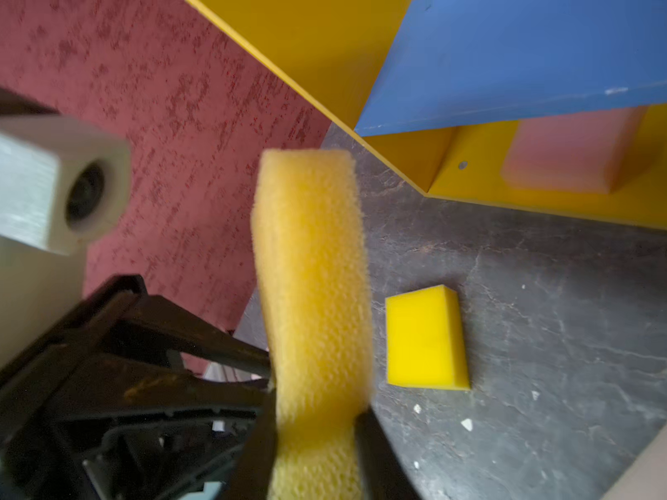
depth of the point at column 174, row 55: 51.6 cm.
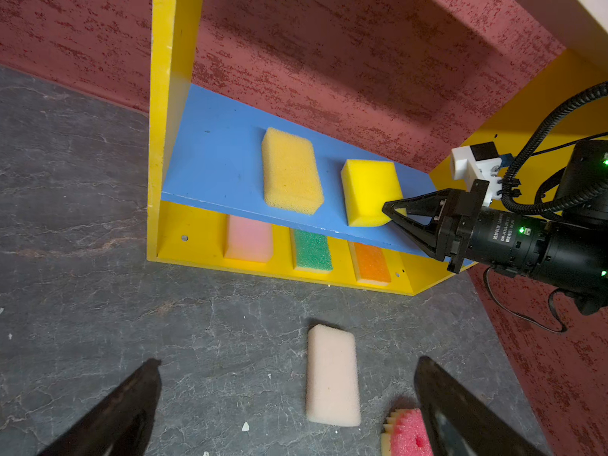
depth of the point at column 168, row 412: 27.5 cm.
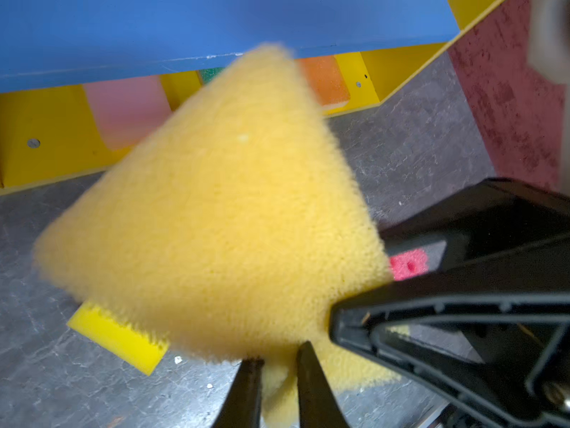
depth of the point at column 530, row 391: 8.1 cm.
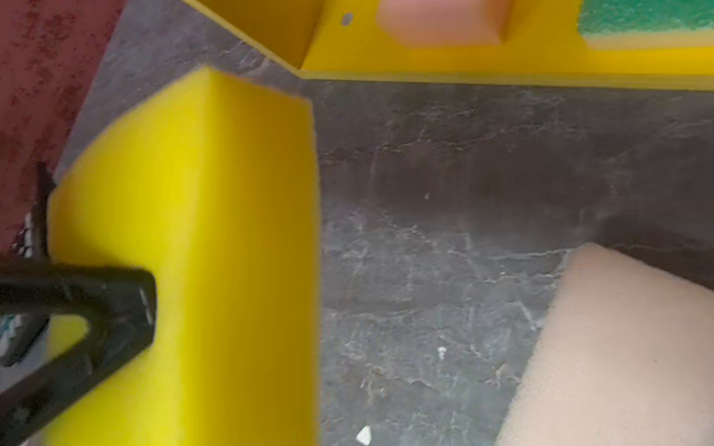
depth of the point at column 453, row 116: 29.8 cm.
